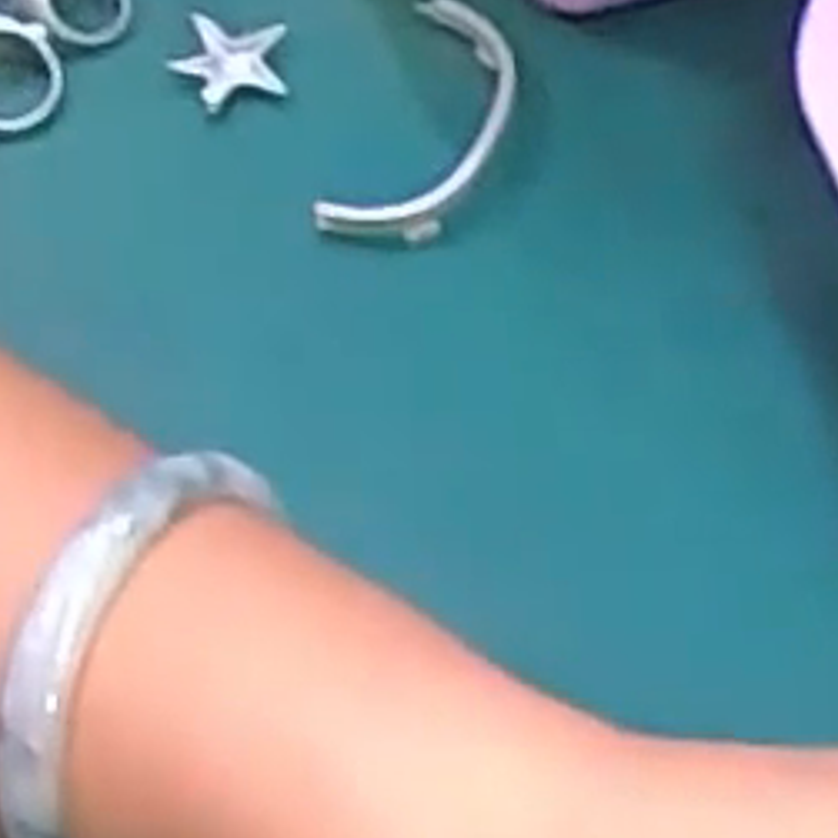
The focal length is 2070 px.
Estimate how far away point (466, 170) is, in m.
0.422
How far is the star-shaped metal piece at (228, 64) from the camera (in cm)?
43.6
